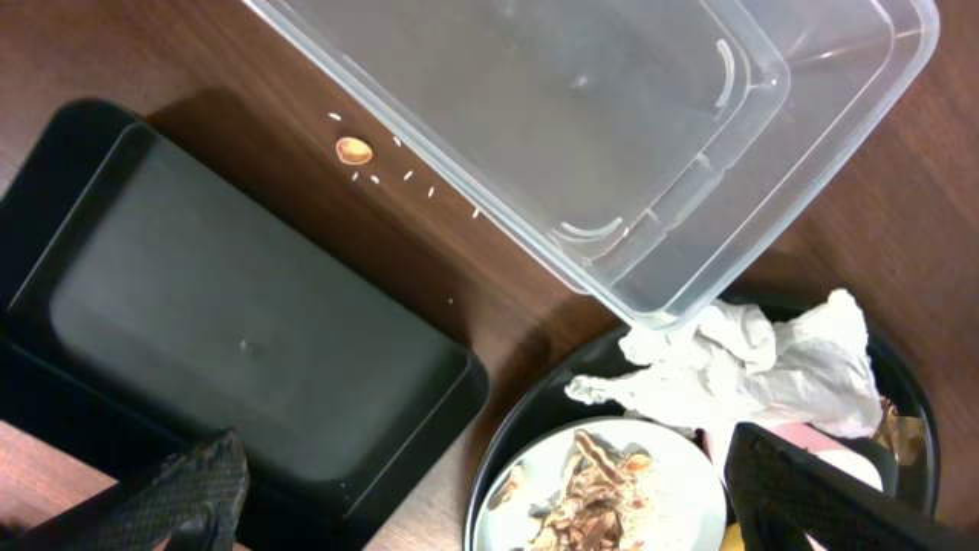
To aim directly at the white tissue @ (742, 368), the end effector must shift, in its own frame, down.
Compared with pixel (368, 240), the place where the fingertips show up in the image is lower.
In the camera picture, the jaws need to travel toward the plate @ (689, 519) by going down.
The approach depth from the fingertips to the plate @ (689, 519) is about 18.0 centimeters.
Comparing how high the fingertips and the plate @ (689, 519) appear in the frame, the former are higher.
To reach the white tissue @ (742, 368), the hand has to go right.
